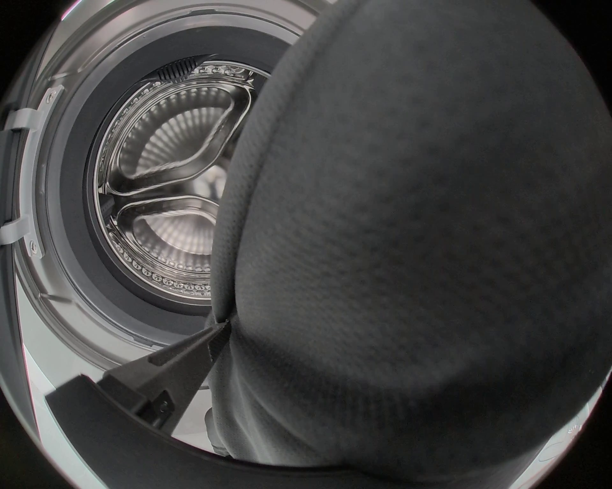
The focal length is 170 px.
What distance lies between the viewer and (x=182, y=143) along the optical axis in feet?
0.880

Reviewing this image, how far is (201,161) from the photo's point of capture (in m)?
0.299

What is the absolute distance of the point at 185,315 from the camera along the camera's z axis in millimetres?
162

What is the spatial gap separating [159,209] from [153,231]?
5.4 centimetres

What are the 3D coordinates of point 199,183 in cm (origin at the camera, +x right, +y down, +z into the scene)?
(-23.4, -13.4, 31.4)

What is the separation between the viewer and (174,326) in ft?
0.435

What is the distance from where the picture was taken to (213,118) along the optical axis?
0.933 feet

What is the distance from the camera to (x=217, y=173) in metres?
0.330

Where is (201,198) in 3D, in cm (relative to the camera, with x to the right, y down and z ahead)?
(-23.6, -10.4, 33.2)

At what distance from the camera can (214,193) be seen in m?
0.344

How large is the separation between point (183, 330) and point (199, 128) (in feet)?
1.259

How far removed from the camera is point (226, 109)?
29.0 cm

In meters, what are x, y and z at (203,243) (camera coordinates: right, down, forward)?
(-0.253, 0.000, 0.369)

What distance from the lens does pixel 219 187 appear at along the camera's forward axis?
344mm
